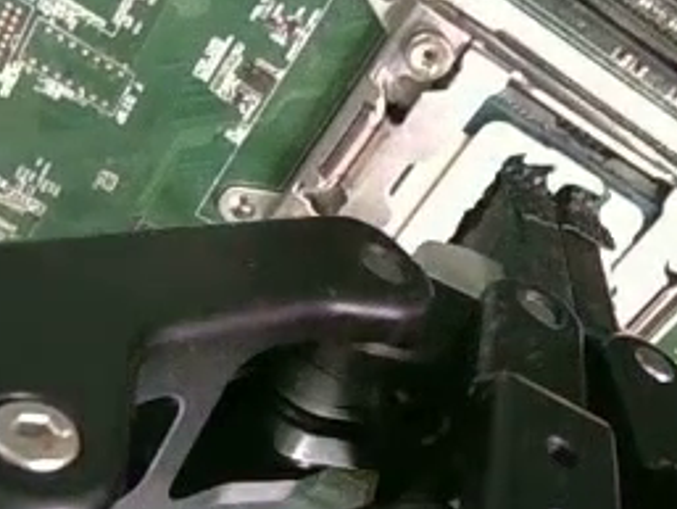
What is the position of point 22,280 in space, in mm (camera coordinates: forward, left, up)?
(85, 25, -2)

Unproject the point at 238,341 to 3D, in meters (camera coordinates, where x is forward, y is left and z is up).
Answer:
(0.095, 0.009, -0.008)

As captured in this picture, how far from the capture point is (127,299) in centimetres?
8.9

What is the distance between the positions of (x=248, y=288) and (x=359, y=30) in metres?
0.110

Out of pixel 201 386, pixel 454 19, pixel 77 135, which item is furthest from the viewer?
pixel 77 135

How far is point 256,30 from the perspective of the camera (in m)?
0.200

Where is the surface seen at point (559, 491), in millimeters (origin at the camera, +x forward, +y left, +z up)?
(84, -18, -20)

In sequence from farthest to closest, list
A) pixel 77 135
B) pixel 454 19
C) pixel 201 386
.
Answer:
1. pixel 77 135
2. pixel 454 19
3. pixel 201 386

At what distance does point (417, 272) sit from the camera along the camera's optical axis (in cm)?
11.4

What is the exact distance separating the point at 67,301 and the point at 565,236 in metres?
0.082

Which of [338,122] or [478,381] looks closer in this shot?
[478,381]

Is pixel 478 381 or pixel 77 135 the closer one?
pixel 478 381

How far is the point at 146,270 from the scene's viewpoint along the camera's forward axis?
0.094 metres

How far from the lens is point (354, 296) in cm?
10.4

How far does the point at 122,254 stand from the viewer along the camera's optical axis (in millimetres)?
94

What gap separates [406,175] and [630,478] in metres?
0.109

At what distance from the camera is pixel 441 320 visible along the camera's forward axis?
118 mm

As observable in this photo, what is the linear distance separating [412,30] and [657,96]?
0.157 ft

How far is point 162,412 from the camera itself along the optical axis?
94 millimetres

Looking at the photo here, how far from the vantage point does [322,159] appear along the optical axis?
20.6cm
